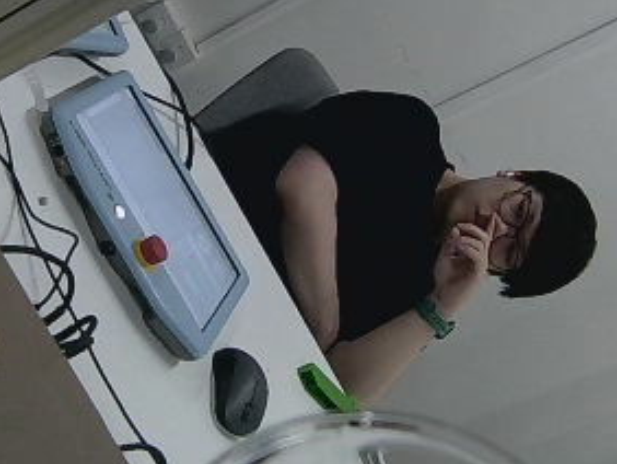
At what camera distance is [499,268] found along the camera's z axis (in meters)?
1.632

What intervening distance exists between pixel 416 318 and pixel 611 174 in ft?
3.671

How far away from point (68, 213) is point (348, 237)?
68.4 cm

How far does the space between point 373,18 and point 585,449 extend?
1.163m

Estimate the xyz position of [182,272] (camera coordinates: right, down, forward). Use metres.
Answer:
(-0.134, 0.043, 1.081)

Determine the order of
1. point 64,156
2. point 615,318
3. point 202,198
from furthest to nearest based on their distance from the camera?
point 615,318 > point 202,198 > point 64,156

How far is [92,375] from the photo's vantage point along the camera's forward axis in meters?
0.898

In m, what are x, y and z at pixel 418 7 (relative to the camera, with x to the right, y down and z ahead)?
(0.271, -0.549, 2.448)

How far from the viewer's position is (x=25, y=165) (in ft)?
3.061

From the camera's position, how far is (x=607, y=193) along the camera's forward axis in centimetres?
254.3

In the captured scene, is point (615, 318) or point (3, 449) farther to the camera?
point (615, 318)

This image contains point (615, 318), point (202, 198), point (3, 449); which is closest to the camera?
point (3, 449)

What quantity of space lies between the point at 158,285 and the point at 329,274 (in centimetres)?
55.6

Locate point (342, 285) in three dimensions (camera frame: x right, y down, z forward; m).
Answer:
(0.053, 0.084, 1.618)

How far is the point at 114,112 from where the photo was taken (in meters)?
1.084

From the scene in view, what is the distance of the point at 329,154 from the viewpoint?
61.87 inches

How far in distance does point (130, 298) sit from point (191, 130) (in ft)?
1.176

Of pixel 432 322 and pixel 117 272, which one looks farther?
pixel 432 322

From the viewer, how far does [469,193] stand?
1.633 meters

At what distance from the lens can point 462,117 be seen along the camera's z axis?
2.521m

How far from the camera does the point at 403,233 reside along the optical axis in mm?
1616

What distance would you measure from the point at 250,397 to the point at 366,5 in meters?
1.559
